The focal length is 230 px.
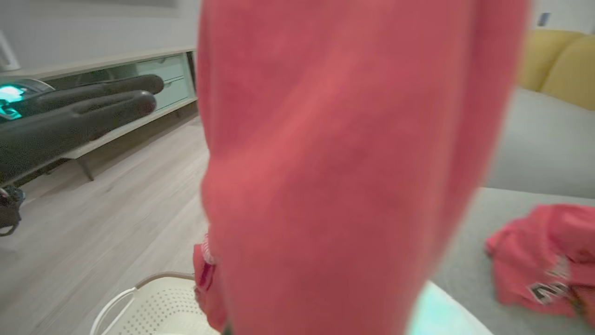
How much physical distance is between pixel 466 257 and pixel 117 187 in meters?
1.30

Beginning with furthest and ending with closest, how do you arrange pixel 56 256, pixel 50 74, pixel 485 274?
pixel 50 74 > pixel 56 256 > pixel 485 274

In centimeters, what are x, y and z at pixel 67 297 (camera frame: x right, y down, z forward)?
(-64.6, 36.3, 62.5)

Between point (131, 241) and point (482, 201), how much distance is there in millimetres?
1019

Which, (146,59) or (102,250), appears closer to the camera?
(102,250)

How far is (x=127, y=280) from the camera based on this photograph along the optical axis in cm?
67.9

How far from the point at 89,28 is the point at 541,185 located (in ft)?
7.57

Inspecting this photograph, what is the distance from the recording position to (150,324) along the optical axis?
56.7cm

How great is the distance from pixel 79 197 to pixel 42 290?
46.7 cm

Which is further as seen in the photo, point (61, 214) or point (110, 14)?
point (110, 14)

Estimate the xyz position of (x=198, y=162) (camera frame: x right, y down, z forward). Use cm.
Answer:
(-54.5, -3.3, 128.2)

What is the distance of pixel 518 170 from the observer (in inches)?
26.69

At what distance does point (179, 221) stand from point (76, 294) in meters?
0.35

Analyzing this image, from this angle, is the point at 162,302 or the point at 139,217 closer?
the point at 162,302

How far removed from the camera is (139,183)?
3.575ft

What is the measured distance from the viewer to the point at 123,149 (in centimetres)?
137.3

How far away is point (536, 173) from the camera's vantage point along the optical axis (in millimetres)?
630

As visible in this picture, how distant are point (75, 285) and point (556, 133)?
168.9 centimetres

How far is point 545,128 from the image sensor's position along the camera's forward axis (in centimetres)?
86.2

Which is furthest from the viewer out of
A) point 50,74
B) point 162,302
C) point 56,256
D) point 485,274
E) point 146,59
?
point 146,59

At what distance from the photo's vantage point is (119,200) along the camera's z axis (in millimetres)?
979

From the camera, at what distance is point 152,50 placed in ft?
5.04

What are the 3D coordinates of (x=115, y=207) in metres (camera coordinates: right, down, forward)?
(-0.750, 0.161, 0.942)
